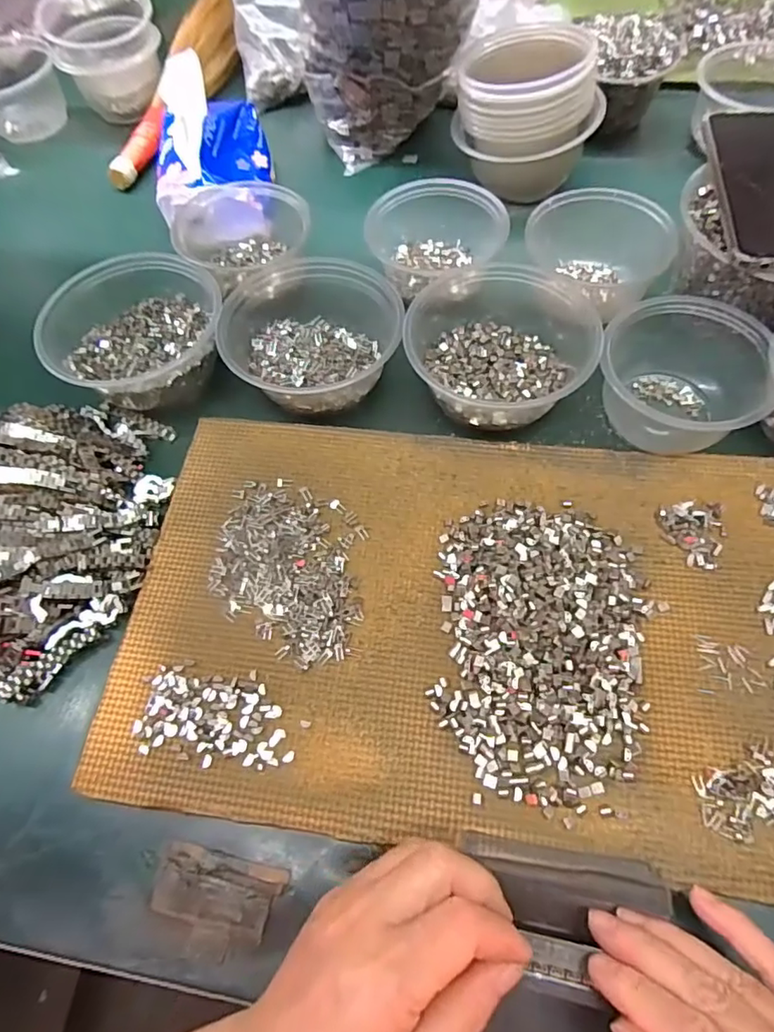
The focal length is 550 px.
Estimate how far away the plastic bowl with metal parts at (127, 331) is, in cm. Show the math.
Endpoints: (33, 330), (216, 329)
Physical span ≈ 14.4 cm
Span in pixels = sqrt((216 - 33)^2 + (330 - 329)^2) = 183 px
Depth = focal length * physical span / span in pixels = 550 * 14.4 / 183 = 43.3 cm
